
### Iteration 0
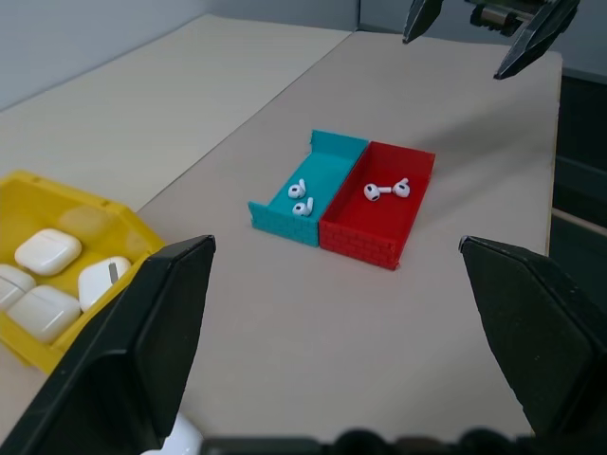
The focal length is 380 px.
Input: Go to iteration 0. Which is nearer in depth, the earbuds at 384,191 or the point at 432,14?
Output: the point at 432,14
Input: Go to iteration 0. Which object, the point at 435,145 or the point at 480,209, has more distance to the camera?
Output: the point at 435,145

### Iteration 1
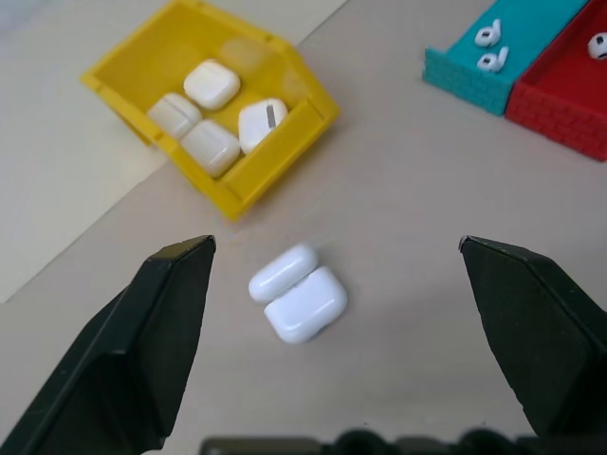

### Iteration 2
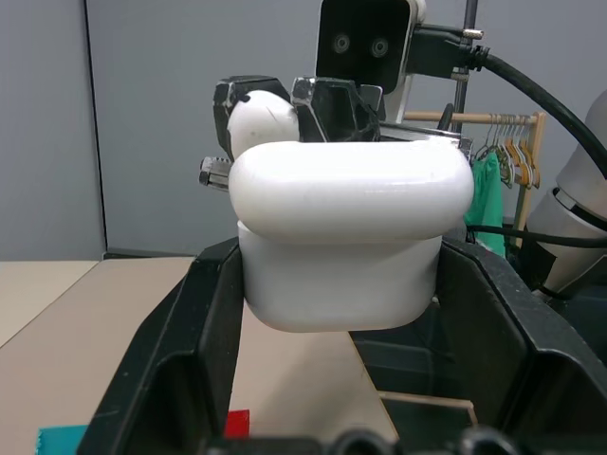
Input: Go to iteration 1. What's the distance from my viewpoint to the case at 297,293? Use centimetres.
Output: around 22.5 centimeters
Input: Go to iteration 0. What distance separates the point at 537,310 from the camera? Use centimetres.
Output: around 7.2 centimeters
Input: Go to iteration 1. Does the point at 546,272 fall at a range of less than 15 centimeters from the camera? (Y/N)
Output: Y
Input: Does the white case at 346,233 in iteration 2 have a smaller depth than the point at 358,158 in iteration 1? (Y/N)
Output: Y
